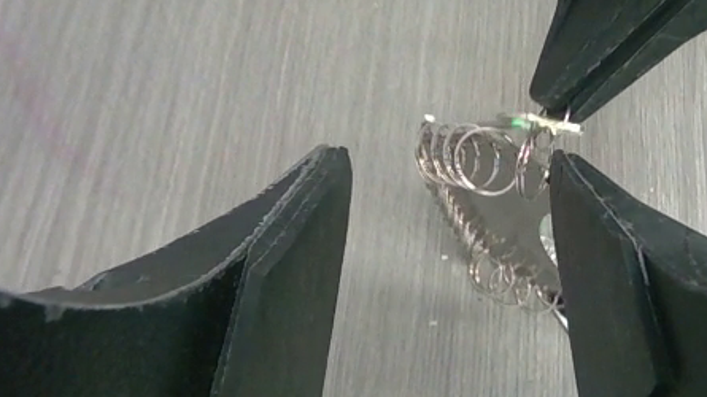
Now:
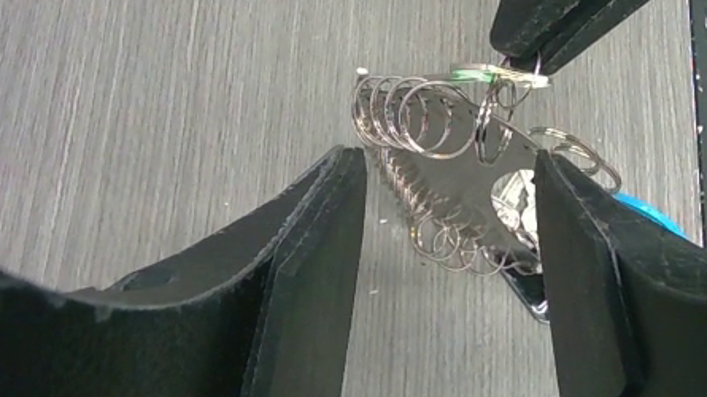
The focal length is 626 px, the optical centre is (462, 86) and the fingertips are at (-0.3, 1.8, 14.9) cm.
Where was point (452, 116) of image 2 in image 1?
[499, 158]
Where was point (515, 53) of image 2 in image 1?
[549, 104]
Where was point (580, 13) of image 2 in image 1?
[601, 72]
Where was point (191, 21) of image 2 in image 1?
[281, 70]
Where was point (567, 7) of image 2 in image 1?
[591, 67]
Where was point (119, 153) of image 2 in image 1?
[216, 184]
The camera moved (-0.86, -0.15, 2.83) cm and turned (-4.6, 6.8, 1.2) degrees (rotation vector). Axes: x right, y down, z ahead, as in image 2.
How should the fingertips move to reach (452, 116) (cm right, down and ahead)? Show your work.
Match in image 1: (499, 158)
Lens distortion: small
Corrected for the turn = (499, 158) rotated by (4.6, -6.8, -1.2) degrees = (426, 107)
Parallax in x = 426 - 452 = -26 px
Pixels from centre = 426 - 462 = -36 px
Depth = (focal length × move right - pixels from centre × move ahead) / parallax = (626 × (-0.86) - (-36) × 2.83) / (-26) = (-538.36 - (-101.88)) / (-26) = -436.48 / (-26) = 16.8 cm
Right of the camera = (x - centre x) × depth / focal length = (452 - 462) × 16.8 / 626 = -0.3 cm
Down from the camera = (y - centre y) × depth / focal length = (116 - 86) × 16.8 / 626 = 0.8 cm
Offset = (right, down, depth) - fingertips = (-0.3, 0.8, 16.8) - (-0.3, 1.8, 14.9) = (0.0, -1.0, 1.9) cm
Would the fingertips close on that exact spot? no
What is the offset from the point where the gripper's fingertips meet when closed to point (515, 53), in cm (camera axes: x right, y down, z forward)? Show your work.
Match in image 1: (549, 104)
Lens distortion: small
Corrected for the turn = (549, 104) rotated by (4.6, -6.8, -1.2) degrees = (474, 53)
Parallax in x = 474 - 515 = -41 px
Pixels from centre = 474 - 462 = 12 px
Depth = (focal length × move right - pixels from centre × move ahead) / parallax = (626 × (-0.86) - 12 × 2.83) / (-41) = (-538.36 - 33.96) / (-41) = -572.32 / (-41) = 14.0 cm
Right of the camera = (x - centre x) × depth / focal length = (515 - 462) × 14.0 / 626 = 1.2 cm
Down from the camera = (y - centre y) × depth / focal length = (53 - 86) × 14.0 / 626 = -0.7 cm
Offset = (right, down, depth) - fingertips = (1.2, -0.7, 14.0) - (-0.3, 1.8, 14.9) = (1.5, -2.5, -0.9) cm
Would the fingertips close on that exact spot? no
